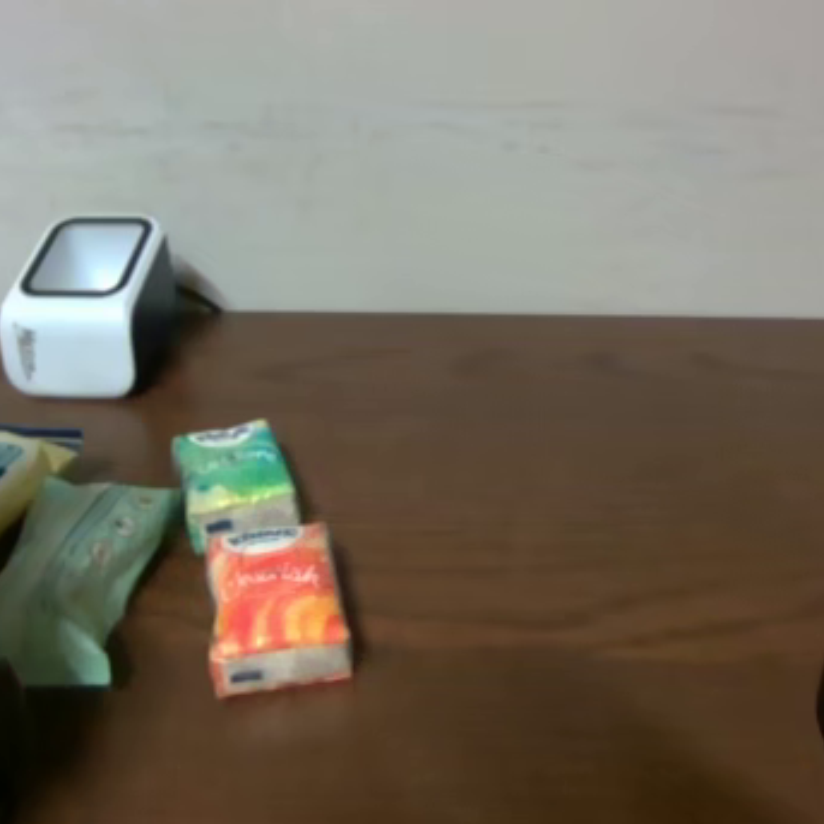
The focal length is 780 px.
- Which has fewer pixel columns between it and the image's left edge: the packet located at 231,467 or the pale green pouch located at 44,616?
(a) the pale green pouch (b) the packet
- a
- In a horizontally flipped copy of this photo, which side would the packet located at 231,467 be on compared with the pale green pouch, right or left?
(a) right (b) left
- b
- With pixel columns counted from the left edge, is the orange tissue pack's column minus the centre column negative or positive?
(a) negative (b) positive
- a
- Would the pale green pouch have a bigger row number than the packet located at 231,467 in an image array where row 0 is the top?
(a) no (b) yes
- b
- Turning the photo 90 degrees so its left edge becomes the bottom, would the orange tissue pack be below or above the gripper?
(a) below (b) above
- a
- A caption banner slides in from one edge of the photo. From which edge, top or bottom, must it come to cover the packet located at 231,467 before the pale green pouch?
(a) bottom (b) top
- b
